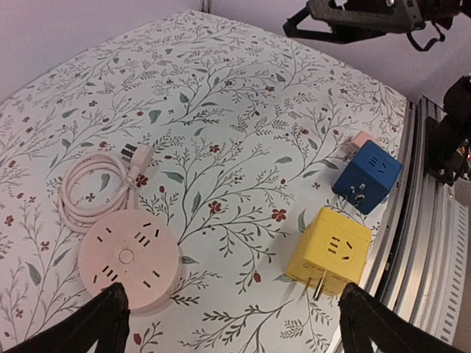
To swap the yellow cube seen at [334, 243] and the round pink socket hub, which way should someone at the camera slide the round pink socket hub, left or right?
right

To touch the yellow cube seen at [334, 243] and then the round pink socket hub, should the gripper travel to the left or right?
left

